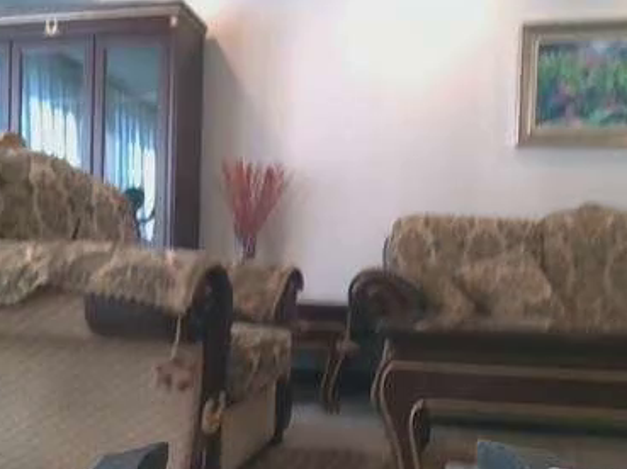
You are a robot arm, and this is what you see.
Camera-to-spot at pixel (561,58) range (cm)? Round it. Say it as you would aloud.
Answer:
Three hundred seventy centimetres.
Does the spot at pixel (474,116) lie beyond 700 centimetres of the camera?
Answer:
No.
Distance from the spot at pixel (561,58) to the spot at pixel (427,163) (cm)? Round it. Say it as you would aloud.
Answer:
Eighty-eight centimetres.
Find the distance between the spot at pixel (101,102) and the camera. In cm, please. Round it. Say it as you would aloud.
Answer:
Three hundred seventy-two centimetres.
depth from camera for the spot at pixel (357,53)
In cm, please. Round it. Say it as you would aloud.
Answer:
Three hundred ninety-one centimetres.
